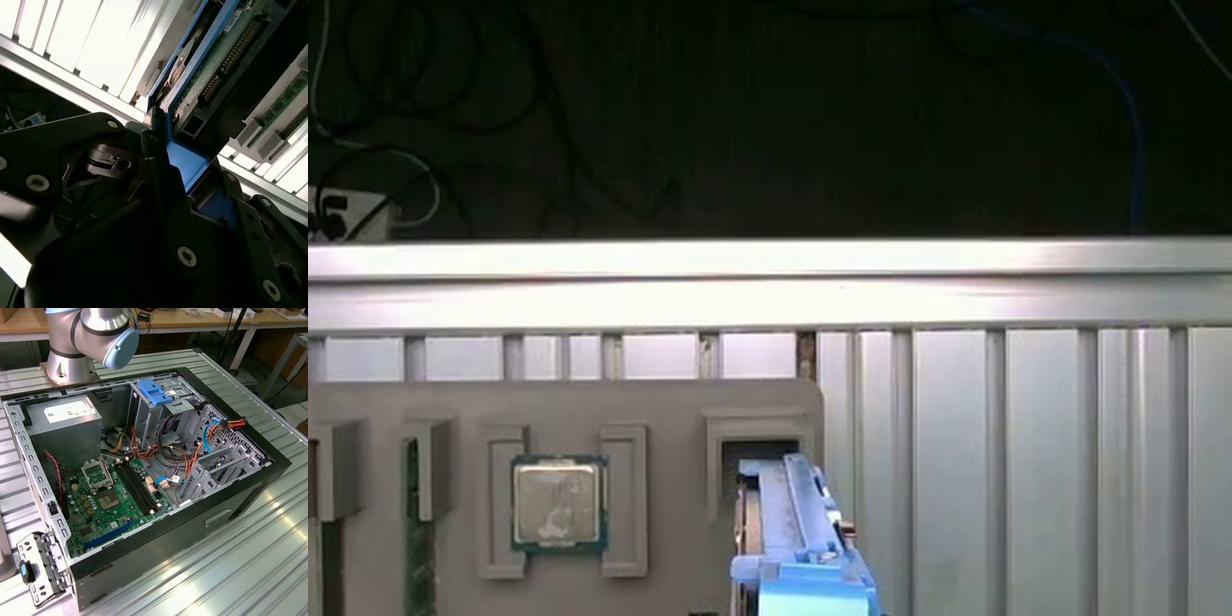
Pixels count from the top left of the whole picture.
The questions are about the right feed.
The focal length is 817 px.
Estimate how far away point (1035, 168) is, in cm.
117.5
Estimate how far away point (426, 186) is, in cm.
114.1
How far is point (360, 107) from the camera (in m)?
1.138
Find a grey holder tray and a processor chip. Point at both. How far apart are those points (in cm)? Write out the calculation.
Grey holder tray: at (654, 414), depth ≈ 32.2 cm
Processor chip: at (556, 501), depth ≈ 30.9 cm
Difference in the image plane ≈ 4.8 cm
Depth difference = 32.2 - 30.9 = 1.3 cm
Total distance = √(difference in the image plane² + depth difference²) = √(4.8² + 1.3²) = 5.0 cm
